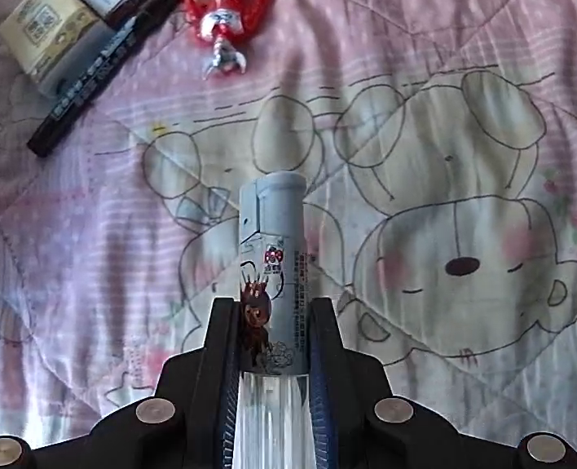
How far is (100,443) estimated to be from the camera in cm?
7.1

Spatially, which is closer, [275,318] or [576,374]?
[275,318]

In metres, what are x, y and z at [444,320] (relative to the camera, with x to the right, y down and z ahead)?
(0.063, 0.035, 0.196)

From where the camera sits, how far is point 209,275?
0.734 ft

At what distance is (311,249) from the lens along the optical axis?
0.215 metres

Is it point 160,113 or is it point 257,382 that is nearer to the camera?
point 257,382

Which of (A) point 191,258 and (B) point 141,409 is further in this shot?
(A) point 191,258

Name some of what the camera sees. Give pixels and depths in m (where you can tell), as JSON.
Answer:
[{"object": "black marker", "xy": [99, 84], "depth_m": 0.263}, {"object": "pink teddy-bear quilt", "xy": [559, 133], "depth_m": 0.197}, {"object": "clear lip-balm tube", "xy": [274, 263]}, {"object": "yellow card box", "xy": [54, 27], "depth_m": 0.251}]

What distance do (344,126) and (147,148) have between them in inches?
3.92

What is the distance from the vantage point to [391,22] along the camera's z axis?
22.7cm

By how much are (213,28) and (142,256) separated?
12.0cm

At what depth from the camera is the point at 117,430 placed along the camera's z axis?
0.075 metres

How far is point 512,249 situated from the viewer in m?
0.194

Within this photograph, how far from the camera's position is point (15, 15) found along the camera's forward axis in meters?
0.266

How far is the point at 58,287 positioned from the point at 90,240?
3.1 cm

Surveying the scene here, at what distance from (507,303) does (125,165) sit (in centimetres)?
19.3

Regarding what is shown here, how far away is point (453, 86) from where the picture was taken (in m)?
0.212

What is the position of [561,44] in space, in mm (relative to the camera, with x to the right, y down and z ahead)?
(133, -87, 203)
